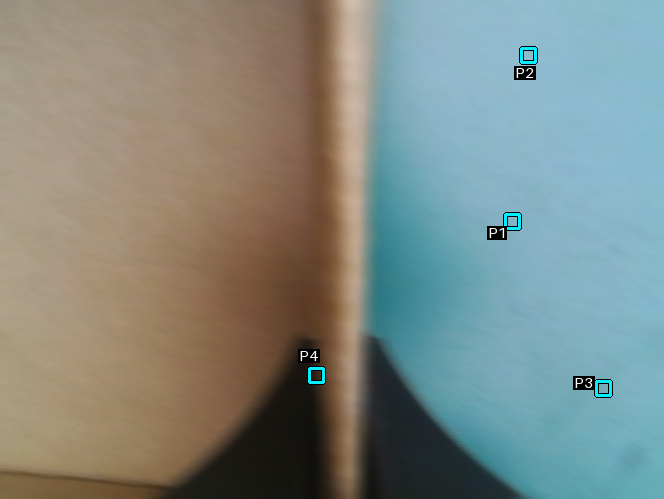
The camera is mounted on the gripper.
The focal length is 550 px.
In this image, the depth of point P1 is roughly 8.0in.
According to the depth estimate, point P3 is 8.3in from the camera.
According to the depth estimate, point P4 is 4.0in from the camera.
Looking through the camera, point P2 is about 7.5in away.
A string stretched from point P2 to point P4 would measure 5.7in.
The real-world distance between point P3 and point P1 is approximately 2.9in.
